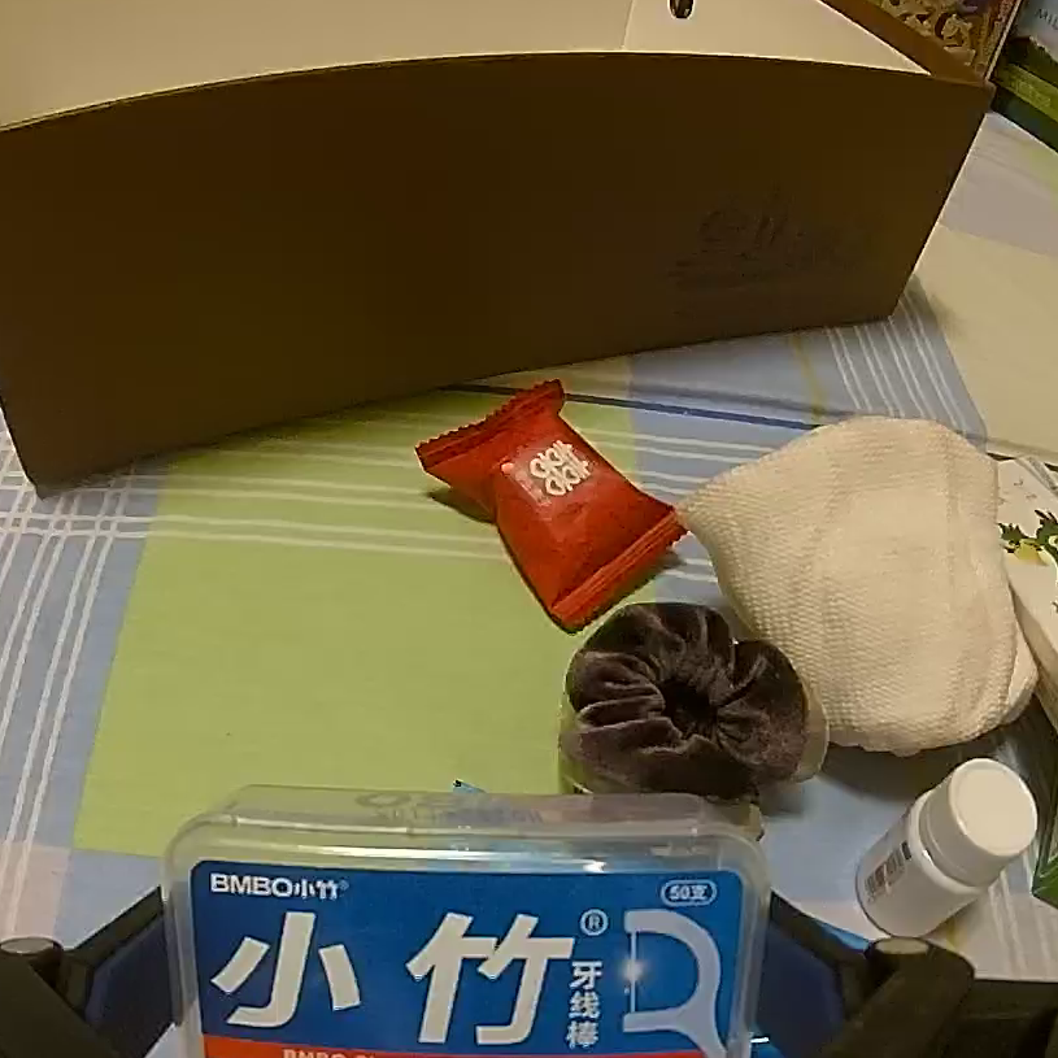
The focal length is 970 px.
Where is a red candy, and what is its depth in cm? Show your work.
Pixel: (579, 531)
Endpoints: (487, 418), (630, 584)
Span in pixels = √((630 - 487)² + (584 - 418)²) = 219 px
Physical span ≈ 6.3 cm
Depth = focal length · physical span / span in pixels = 970 · 6.3 / 219 = 27.9 cm
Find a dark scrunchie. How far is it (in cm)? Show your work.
Pixel: (680, 708)
Endpoints: (567, 689), (809, 712)
Span in pixels = √((809 - 567)² + (712 - 689)²) = 243 px
Physical span ≈ 5.7 cm
Depth = focal length · physical span / span in pixels = 970 · 5.7 / 243 = 22.8 cm
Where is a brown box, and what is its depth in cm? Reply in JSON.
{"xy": [370, 139], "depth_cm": 21.7}
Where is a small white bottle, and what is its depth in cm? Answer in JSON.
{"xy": [976, 819], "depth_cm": 18.7}
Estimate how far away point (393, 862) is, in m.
0.119
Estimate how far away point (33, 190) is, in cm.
19.1
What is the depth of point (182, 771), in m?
0.228
